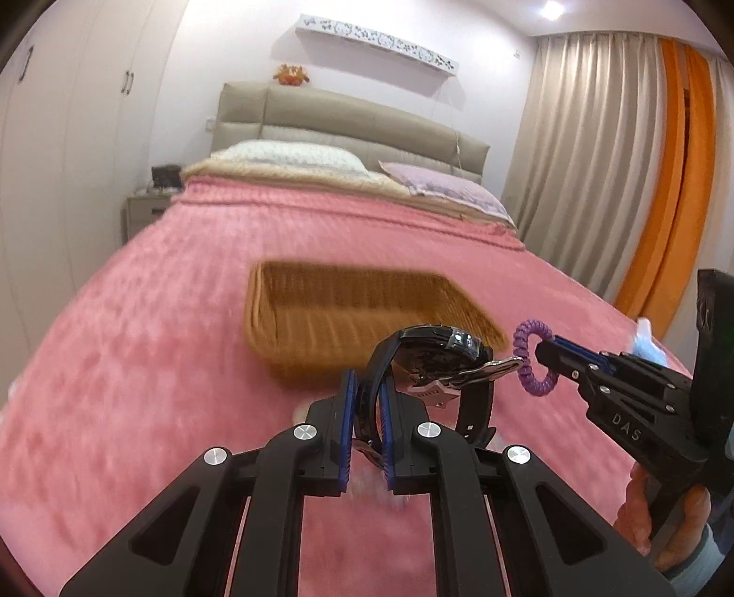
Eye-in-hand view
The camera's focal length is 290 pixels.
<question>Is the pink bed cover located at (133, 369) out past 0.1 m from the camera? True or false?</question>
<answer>True</answer>
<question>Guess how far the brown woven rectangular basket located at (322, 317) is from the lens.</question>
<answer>About 36.6 cm</answer>
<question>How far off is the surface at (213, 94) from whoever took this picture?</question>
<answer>About 132.0 cm</answer>
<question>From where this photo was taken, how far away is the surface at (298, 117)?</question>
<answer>About 143.0 cm</answer>
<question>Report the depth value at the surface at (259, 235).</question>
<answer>About 62.7 cm</answer>
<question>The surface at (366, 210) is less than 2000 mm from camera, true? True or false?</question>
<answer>True</answer>
